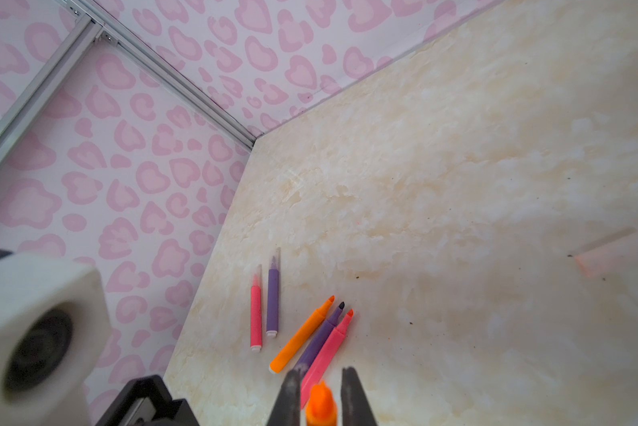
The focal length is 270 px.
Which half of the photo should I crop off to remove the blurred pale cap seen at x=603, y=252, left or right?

right

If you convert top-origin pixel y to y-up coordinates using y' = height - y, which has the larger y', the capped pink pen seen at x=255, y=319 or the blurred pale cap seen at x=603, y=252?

the blurred pale cap

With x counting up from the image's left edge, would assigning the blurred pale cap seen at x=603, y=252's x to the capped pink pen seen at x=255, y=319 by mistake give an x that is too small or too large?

too large

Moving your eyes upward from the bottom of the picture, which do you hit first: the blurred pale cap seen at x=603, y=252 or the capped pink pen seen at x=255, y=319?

the capped pink pen

